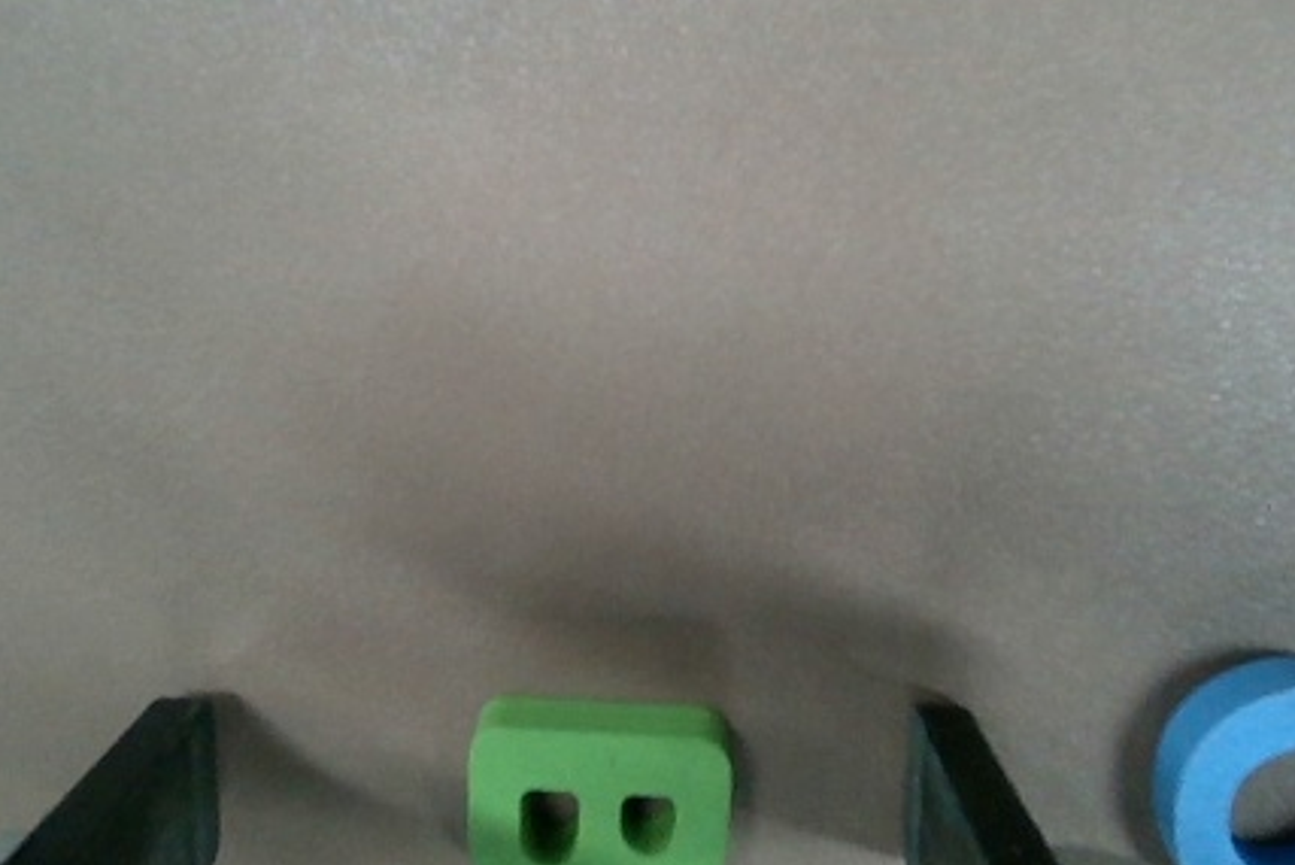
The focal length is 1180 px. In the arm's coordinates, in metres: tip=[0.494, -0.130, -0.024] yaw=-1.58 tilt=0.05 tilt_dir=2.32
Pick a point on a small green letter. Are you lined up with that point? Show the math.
Small green letter: at (598, 799)
Where the gripper would land: (563, 764)
Gap right in the picture: about 0.007 m
Gap up in the picture: about 0.009 m, ignoring height (the point only appears below the landing spot because of the viewpoint)
Picture right, in the arm's axes = (cos(yaw), sin(yaw)) = (cos(-1.58), sin(-1.58)) = (-0.009, -1.000)
Picture up, in the arm's axes = (-sin(yaw), cos(yaw)) = (1.000, -0.009)
Move = gap right * picture right + gap up * picture up = 0.007 * (-0.009, -1.000) + 0.009 * (1.000, -0.009) = (0.009, -0.007) m
New position = tip + move = (0.494, -0.130) + (0.009, -0.007) = (0.503, -0.137) m
Length of the move = sqrt(0.009^2 + (-0.007)^2) = 0.011 m
Lined up (within 0.02 m)? 0.011 < 0.02, so yes
